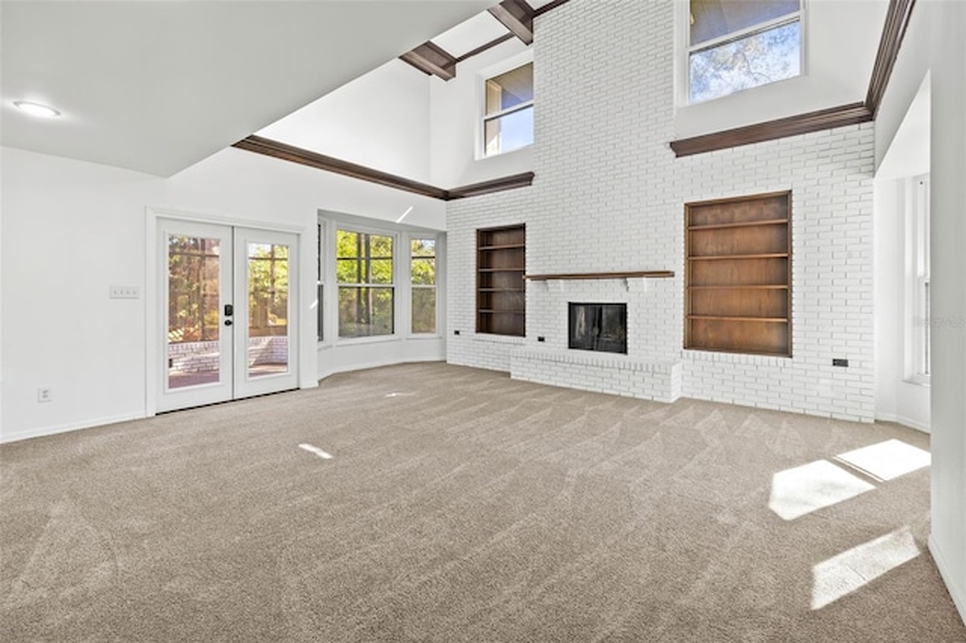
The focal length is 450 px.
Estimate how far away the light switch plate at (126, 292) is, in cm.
424.2
